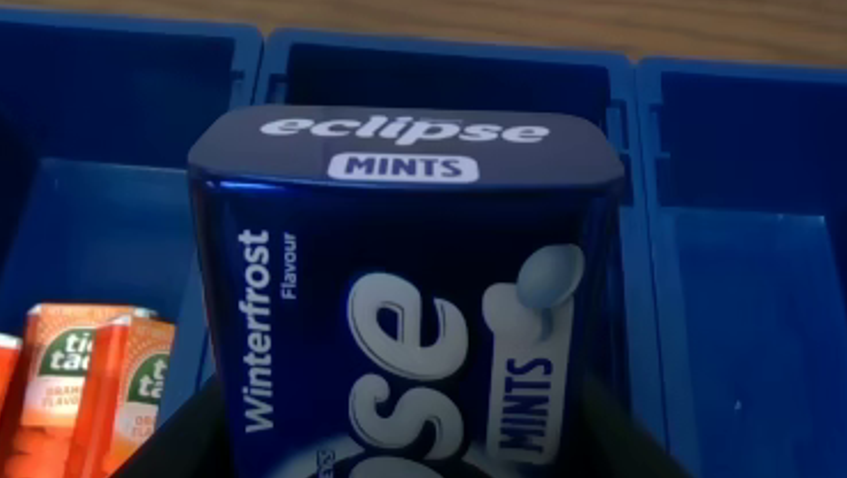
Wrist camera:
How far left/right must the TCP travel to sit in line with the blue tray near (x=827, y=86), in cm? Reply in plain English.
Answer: 11.0 centimetres to the right to line up with the blue tray near (x=827, y=86).
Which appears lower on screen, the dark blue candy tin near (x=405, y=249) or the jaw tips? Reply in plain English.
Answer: The jaw tips are lower in the image.
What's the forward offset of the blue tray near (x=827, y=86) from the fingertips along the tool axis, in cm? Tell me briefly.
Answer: 11.7 centimetres.
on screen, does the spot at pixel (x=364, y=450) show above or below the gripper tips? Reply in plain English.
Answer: In the photo, the spot at pixel (x=364, y=450) is below the gripper tips.
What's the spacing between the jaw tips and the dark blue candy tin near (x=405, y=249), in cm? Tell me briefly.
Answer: Around 4.4 centimetres, I'd say.
